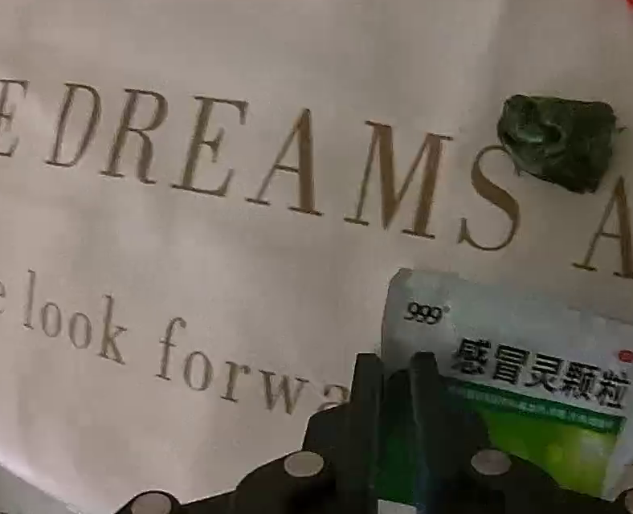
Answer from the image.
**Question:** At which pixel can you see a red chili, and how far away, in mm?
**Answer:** The camera can't see the red chili from here.

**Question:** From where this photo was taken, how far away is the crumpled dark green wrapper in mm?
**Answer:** It's about 109 mm away.

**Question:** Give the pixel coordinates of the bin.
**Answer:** I don't see any bin in this image.

